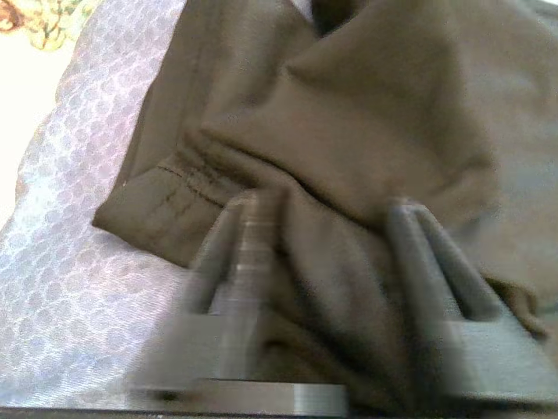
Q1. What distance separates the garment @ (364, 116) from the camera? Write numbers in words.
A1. twelve centimetres

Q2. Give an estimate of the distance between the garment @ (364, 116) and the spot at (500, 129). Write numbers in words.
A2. six centimetres

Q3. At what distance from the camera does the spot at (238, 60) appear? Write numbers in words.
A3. eleven centimetres

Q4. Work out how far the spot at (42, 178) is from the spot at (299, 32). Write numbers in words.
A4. ten centimetres

